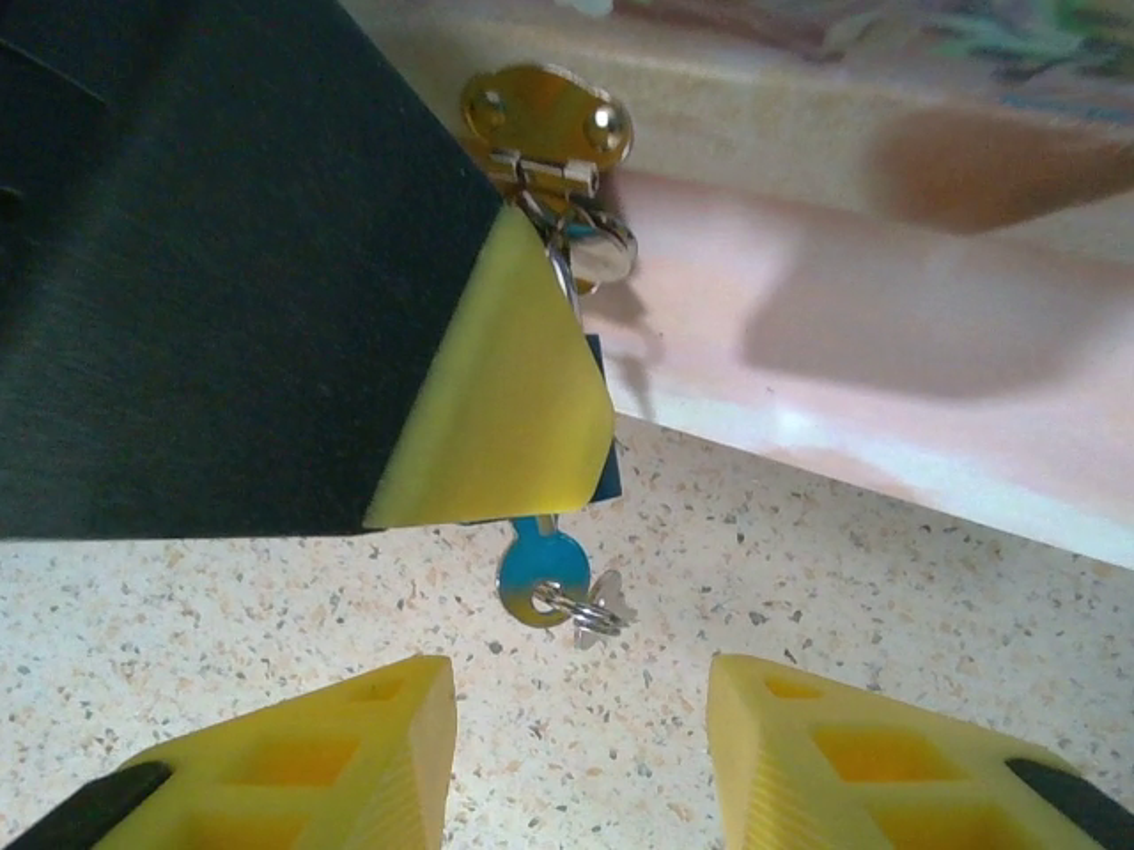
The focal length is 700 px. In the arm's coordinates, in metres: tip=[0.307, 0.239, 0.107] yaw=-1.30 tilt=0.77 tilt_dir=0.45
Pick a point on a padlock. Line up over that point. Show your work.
Padlock: at (606, 479)
Going straight down, the gripper lands at: (641, 668)
Error right in the image ≈ 0.003 m
Error up in the image ≈ 0.030 m
Image right, in the arm's axes = (cos(yaw), sin(yaw)) = (cos(-1.30), sin(-1.30)) = (0.267, -0.964)
Image up, in the arm's axes = (-sin(yaw), cos(yaw)) = (0.964, 0.267)
Move = error right × image right + error up × image up = 0.003 × (0.267, -0.964) + 0.030 × (0.964, 0.267) = (0.030, 0.005) m
Goal = tip + move = (0.307, 0.239) + (0.030, 0.005) = (0.337, 0.244) m
Length of the move = √(0.030² + 0.005²) = 0.030 m
Already lined up (within 0.02 m)? 0.030 ≥ 0.02, so no
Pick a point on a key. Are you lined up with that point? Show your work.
Key: at (541, 572)
Going straight down, the gripper lands at: (641, 668)
Error right in the image ≈ -0.008 m
Error up in the image ≈ 0.017 m
Image right, in the arm's axes = (cos(yaw), sin(yaw)) = (cos(-1.30), sin(-1.30)) = (0.267, -0.964)
Image up, in the arm's axes = (-sin(yaw), cos(yaw)) = (0.964, 0.267)
Move = error right × image right + error up × image up = -0.008 × (0.267, -0.964) + 0.017 × (0.964, 0.267) = (0.014, 0.012) m
Goal = tip + move = (0.307, 0.239) + (0.014, 0.012) = (0.321, 0.251) m
Length of the move = √(0.014² + 0.012²) = 0.018 m
Lined up (within 0.02 m)? 0.018 < 0.02, so yes
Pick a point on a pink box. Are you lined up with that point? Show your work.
Pink box: at (851, 337)
Going straight down, the gripper lands at: (641, 668)
Error right in the image ≈ 0.042 m
Error up in the image ≈ 0.052 m
Image right, in the arm's axes = (cos(yaw), sin(yaw)) = (cos(-1.30), sin(-1.30)) = (0.267, -0.964)
Image up, in the arm's axes = (-sin(yaw), cos(yaw)) = (0.964, 0.267)
Move = error right × image right + error up × image up = 0.042 × (0.267, -0.964) + 0.052 × (0.964, 0.267) = (0.061, -0.027) m
Goal = tip + move = (0.307, 0.239) + (0.061, -0.027) = (0.368, 0.212) m
Length of the move = √(0.061² + (-0.027)²) = 0.067 m
Lined up (within 0.02 m)? 0.067 ≥ 0.02, so no
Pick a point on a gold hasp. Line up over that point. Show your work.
Gold hasp: at (541, 114)
Going straight down, the gripper lands at: (641, 668)
Error right in the image ≈ 0.000 m
Error up in the image ≈ 0.073 m
Image right, in the arm's axes = (cos(yaw), sin(yaw)) = (cos(-1.30), sin(-1.30)) = (0.267, -0.964)
Image up, in the arm's axes = (-sin(yaw), cos(yaw)) = (0.964, 0.267)
Move = error right × image right + error up × image up = 0.000 × (0.267, -0.964) + 0.073 × (0.964, 0.267) = (0.070, 0.019) m
Goal = tip + move = (0.307, 0.239) + (0.070, 0.019) = (0.377, 0.258) m
Length of the move = √(0.070² + 0.019²) = 0.073 m
Already lined up (within 0.02 m)? 0.073 ≥ 0.02, so no
